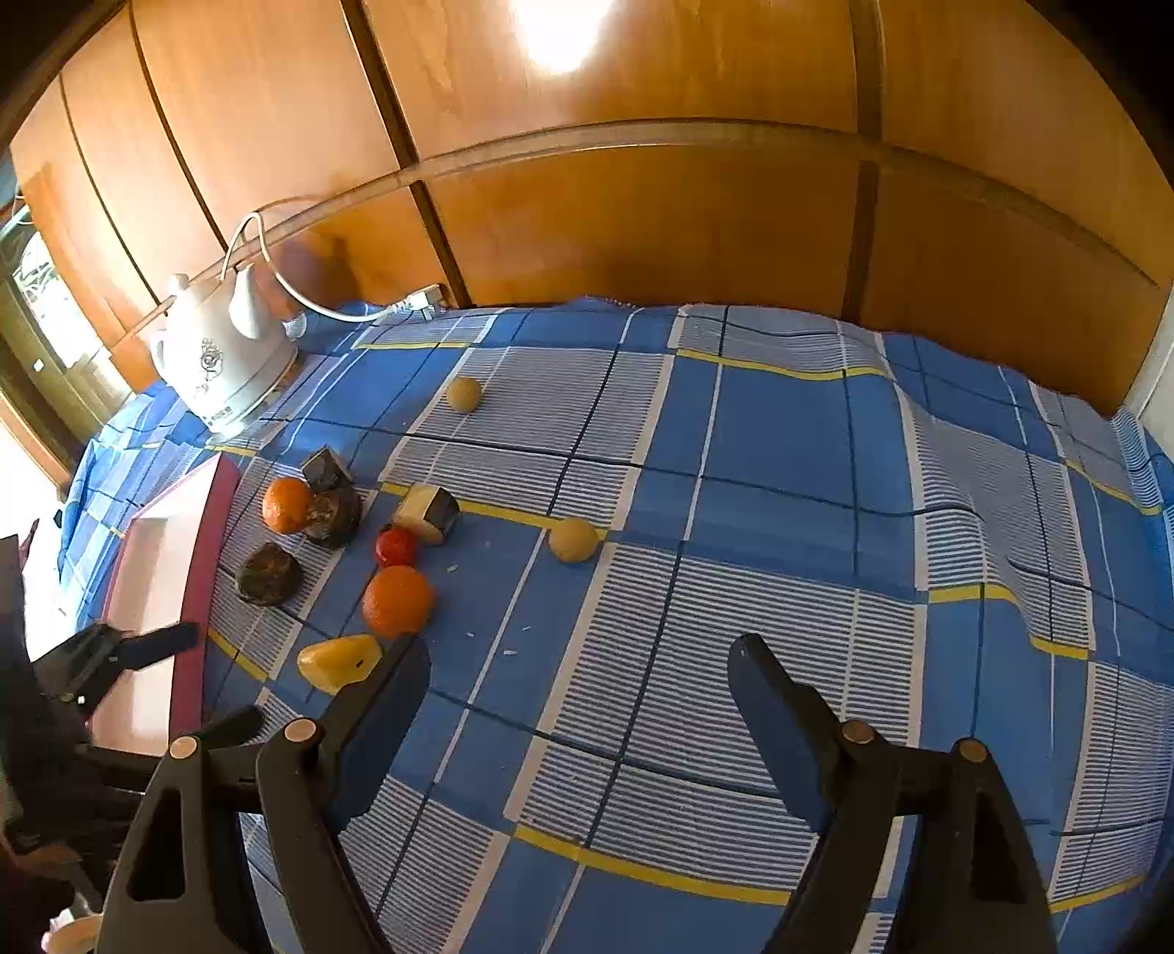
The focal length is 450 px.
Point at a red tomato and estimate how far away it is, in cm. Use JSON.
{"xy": [393, 544], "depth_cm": 24.2}
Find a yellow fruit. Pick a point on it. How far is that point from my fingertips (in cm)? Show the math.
Where the fingertips would meet: at (581, 637), depth ≈ 12.9 cm
Yellow fruit: at (572, 541), depth ≈ 22.8 cm
Forward = object depth − fingertip depth = 22.8 − 12.9 = 9.9 cm
Right of the fingertips ≈ -0.4 cm
Down from the fingertips ≈ -2.2 cm
Total distance = √(forward² + right² + down²) = √(9.9² + (-0.4)² + (-2.2)²) = 10.1 cm
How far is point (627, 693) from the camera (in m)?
0.192
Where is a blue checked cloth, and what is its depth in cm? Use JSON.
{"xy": [947, 548], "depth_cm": 18.0}
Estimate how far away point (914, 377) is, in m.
0.264
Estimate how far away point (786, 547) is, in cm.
21.6
